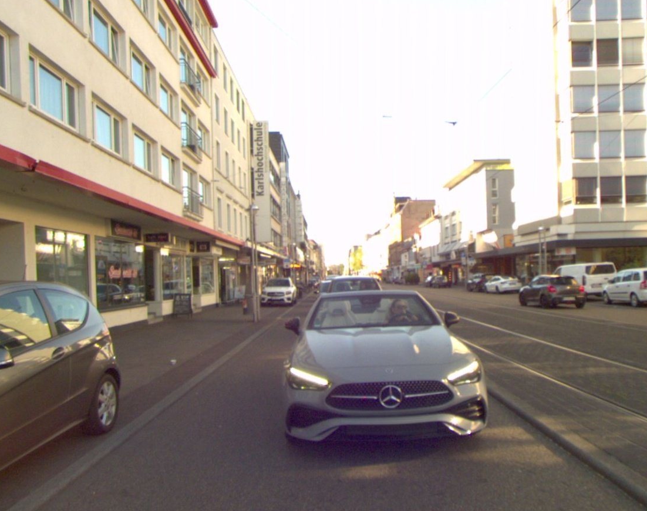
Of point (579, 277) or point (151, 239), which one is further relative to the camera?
point (579, 277)

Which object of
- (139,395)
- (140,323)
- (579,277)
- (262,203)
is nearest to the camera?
(139,395)

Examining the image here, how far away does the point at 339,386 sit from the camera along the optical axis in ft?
14.3

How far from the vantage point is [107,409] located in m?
5.59

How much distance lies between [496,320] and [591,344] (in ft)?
19.6

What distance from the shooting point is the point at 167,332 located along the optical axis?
16805mm

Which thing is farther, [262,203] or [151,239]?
[262,203]

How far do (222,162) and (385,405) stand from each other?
29.8m

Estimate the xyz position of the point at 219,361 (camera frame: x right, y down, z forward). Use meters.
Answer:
(-2.10, 2.20, 11.03)

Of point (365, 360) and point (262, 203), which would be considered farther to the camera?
point (262, 203)

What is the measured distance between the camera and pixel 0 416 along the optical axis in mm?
3851

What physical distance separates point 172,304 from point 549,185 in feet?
100

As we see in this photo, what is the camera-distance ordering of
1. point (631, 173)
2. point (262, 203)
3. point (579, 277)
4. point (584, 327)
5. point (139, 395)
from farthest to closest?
point (262, 203), point (631, 173), point (579, 277), point (584, 327), point (139, 395)

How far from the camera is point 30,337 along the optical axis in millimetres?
4585

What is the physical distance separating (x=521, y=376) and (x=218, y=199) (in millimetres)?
25071

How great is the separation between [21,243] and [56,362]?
8.02m

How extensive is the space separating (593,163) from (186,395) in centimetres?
3657

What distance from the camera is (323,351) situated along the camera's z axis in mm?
5331

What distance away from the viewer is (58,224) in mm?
12969

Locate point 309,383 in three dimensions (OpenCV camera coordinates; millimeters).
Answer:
(-110, 1097, 4530)

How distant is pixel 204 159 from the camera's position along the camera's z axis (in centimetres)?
2781

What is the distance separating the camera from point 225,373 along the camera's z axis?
983 cm

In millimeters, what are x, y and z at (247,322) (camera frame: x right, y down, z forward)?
(-2815, 2576, 20355)
